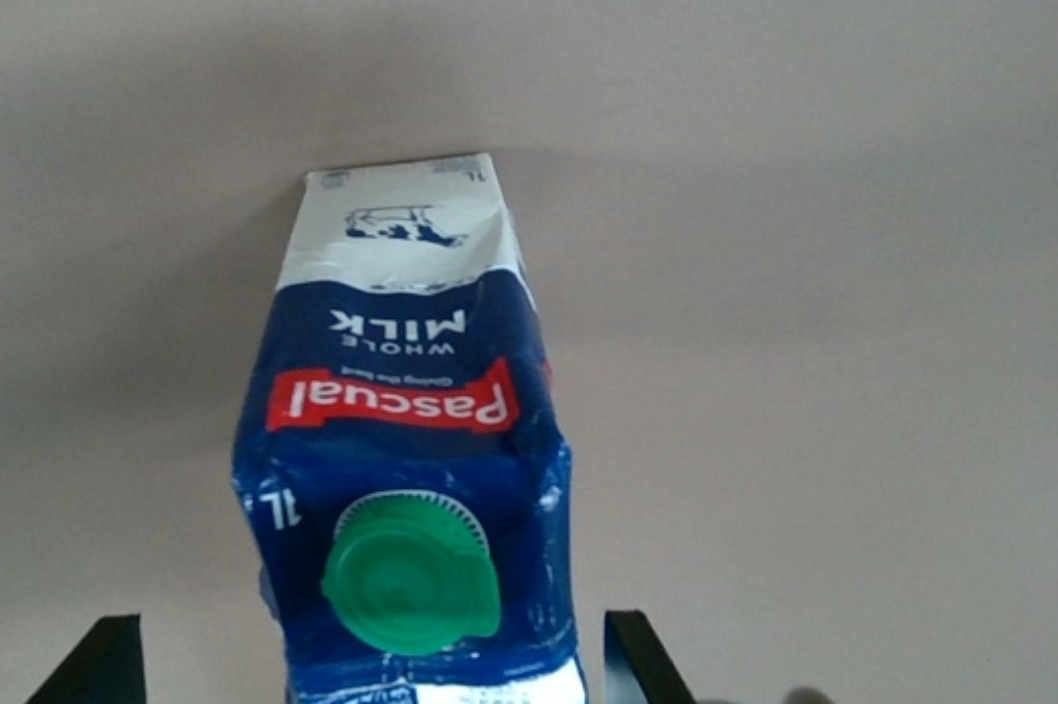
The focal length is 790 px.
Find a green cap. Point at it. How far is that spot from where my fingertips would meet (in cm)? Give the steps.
Where the fingertips would meet: at (373, 626), depth ≈ 16.4 cm
Green cap: at (409, 581), depth ≈ 14.9 cm
Ahead = object depth - fingertip depth = 14.9 - 16.4 = -1.5 cm
Right of the fingertips ≈ 0.8 cm
Down from the fingertips ≈ -1.4 cm
Total distance = √(ahead² + right² + down²) = √((-1.5)² + 0.8² + (-1.4)²) = 2.2 cm
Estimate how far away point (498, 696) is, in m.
0.165
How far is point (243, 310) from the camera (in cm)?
34.2
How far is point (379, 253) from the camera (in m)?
0.235
